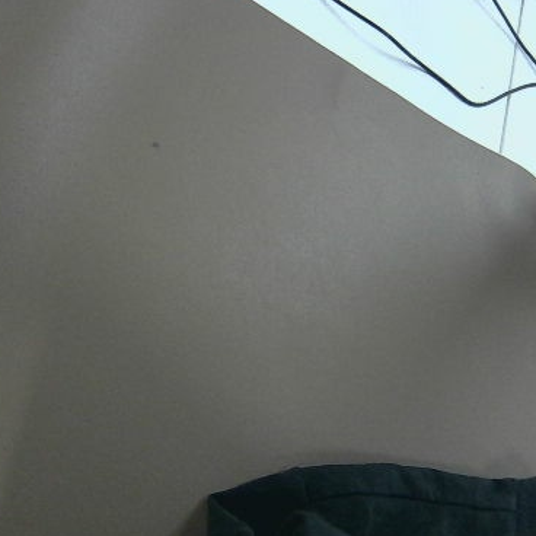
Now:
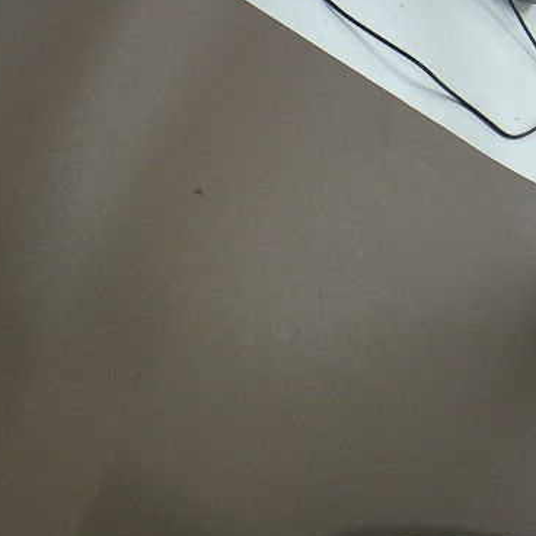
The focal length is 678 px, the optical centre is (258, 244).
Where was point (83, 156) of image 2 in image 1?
[48, 111]
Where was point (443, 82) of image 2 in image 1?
[409, 50]
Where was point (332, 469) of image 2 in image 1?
[271, 393]
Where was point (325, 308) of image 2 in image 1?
[270, 252]
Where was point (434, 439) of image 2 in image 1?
[368, 370]
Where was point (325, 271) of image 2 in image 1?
[272, 220]
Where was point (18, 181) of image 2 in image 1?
out of view
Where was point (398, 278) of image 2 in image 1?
[341, 228]
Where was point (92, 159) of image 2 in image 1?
[57, 114]
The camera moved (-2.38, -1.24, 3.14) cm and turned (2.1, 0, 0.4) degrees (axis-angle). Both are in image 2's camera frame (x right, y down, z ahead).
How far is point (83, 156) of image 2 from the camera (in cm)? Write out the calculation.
In image 1: (48, 111)
Lens distortion: small
With the camera's turn undone = (48, 111) rotated by (-2.1, 0, -0.4) degrees = (49, 138)
Disparity in x = 49 - 83 = -34 px
Pixels from centre = 49 - 258 = -209 px
Depth = (focal length × move right - pixels from centre × move ahead) / disparity = (678 × (-2.38) - (-209) × 3.14) / (-34) = (-1613.64 - (-656.26)) / (-34) = -957.38 / (-34) = 28.2 cm
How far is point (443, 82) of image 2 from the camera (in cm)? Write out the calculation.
In image 1: (409, 50)
Lens distortion: small
With the camera's turn undone = (409, 50) rotated by (-2.1, 0, -0.4) degrees = (406, 76)
Disparity in x = 406 - 443 = -37 px
Pixels from centre = 406 - 258 = 148 px
Depth = (focal length × move right - pixels from centre × move ahead) / disparity = (678 × (-2.38) - 148 × 3.14) / (-37) = (-1613.64 - 464.72) / (-37) = -2078.36 / (-37) = 56.2 cm
